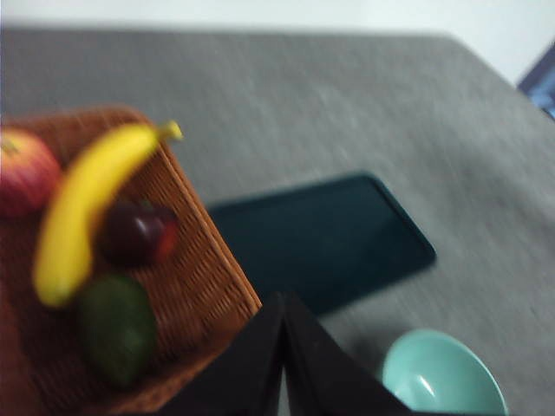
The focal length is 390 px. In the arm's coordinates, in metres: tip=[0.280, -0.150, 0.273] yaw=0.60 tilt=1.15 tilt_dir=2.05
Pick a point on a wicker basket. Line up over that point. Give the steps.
Wicker basket: at (203, 298)
Where the gripper would land: below the picture
Offset right in the picture ≈ -0.018 m
Offset up in the picture ≈ 0.126 m
Picture right, in the arm's axes = (cos(yaw), sin(yaw)) = (cos(0.60), sin(0.60)) = (0.825, 0.565)
Picture up, in the arm's axes = (-sin(yaw), cos(yaw)) = (-0.565, 0.825)
Move = offset right × picture right + offset up × picture up = -0.018 × (0.825, 0.565) + 0.126 × (-0.565, 0.825) = (-0.086, 0.094) m
Target = tip + move = (0.280, -0.150) + (-0.086, 0.094) = (0.194, -0.056) m
Length of the move = √((-0.086)² + 0.094²) = 0.127 m
Lined up before moving (within 0.02 m)? 0.127 ≥ 0.02, so no
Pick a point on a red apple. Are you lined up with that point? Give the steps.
Red apple: at (29, 168)
Where the gripper would land: below the picture
Offset right in the picture ≈ -0.177 m
Offset up in the picture ≈ 0.189 m
Picture right, in the arm's axes = (cos(yaw), sin(yaw)) = (cos(0.60), sin(0.60)) = (0.825, 0.565)
Picture up, in the arm's axes = (-sin(yaw), cos(yaw)) = (-0.565, 0.825)
Move = offset right × picture right + offset up × picture up = -0.177 × (0.825, 0.565) + 0.189 × (-0.565, 0.825) = (-0.253, 0.056) m
Target = tip + move = (0.280, -0.150) + (-0.253, 0.056) = (0.027, -0.094) m
Length of the move = √((-0.253)² + 0.056²) = 0.259 m
Lined up (within 0.02 m)? 0.259 ≥ 0.02, so no
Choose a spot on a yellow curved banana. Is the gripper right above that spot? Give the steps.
Yellow curved banana: at (93, 181)
Where the gripper would land: below the picture
Offset right in the picture ≈ -0.134 m
Offset up in the picture ≈ 0.203 m
Picture right, in the arm's axes = (cos(yaw), sin(yaw)) = (cos(0.60), sin(0.60)) = (0.825, 0.565)
Picture up, in the arm's axes = (-sin(yaw), cos(yaw)) = (-0.565, 0.825)
Move = offset right × picture right + offset up × picture up = -0.134 × (0.825, 0.565) + 0.203 × (-0.565, 0.825) = (-0.225, 0.092) m
Target = tip + move = (0.280, -0.150) + (-0.225, 0.092) = (0.055, -0.058) m
Length of the move = √((-0.225)² + 0.092²) = 0.243 m
Lined up (within 0.02 m)? 0.243 ≥ 0.02, so no
